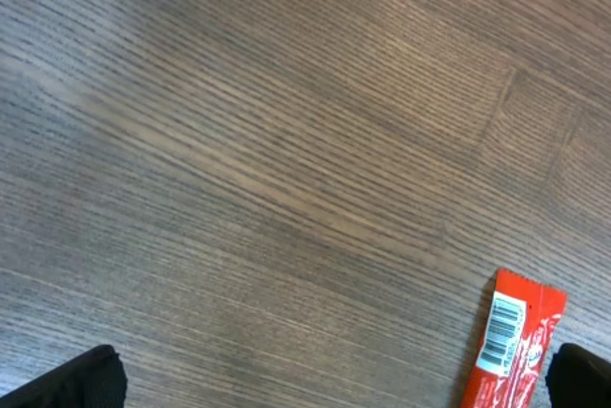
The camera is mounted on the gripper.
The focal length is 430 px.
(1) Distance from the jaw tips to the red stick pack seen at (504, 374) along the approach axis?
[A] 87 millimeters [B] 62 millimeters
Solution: [B] 62 millimeters
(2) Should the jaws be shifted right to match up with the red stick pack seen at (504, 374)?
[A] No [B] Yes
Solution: [B] Yes
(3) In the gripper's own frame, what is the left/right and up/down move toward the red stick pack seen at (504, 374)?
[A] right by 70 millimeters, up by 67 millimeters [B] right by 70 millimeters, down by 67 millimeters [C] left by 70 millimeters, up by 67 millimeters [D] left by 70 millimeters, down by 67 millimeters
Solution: [B] right by 70 millimeters, down by 67 millimeters
